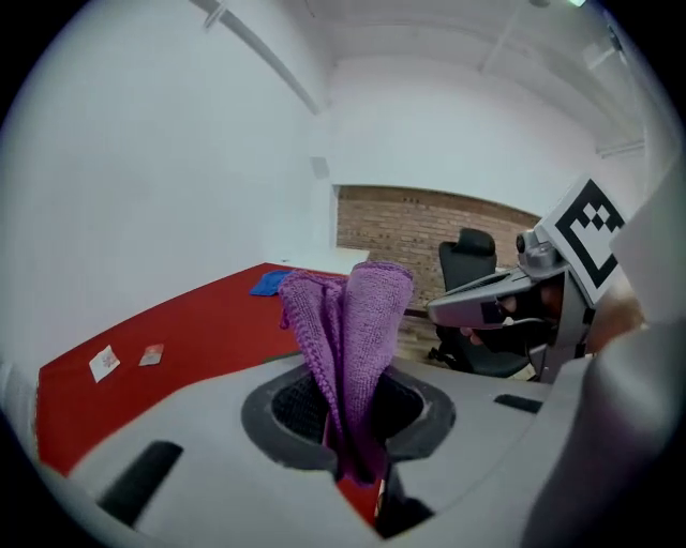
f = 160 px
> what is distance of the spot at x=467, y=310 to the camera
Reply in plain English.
In this image, the depth of the spot at x=467, y=310 is roughly 112 millimeters.
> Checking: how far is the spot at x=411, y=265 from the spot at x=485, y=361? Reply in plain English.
The segment joining the spot at x=411, y=265 and the spot at x=485, y=361 has a length of 1297 millimeters.
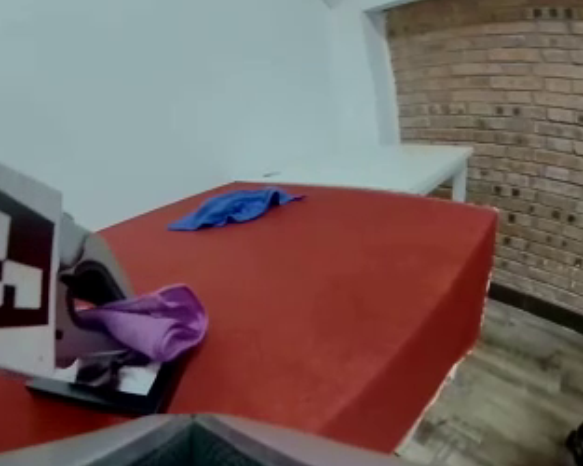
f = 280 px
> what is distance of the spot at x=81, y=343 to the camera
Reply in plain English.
In this image, the depth of the spot at x=81, y=343 is roughly 144 millimeters.
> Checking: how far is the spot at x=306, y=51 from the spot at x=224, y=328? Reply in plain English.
The segment joining the spot at x=306, y=51 and the spot at x=224, y=328 has a length of 1369 millimeters.
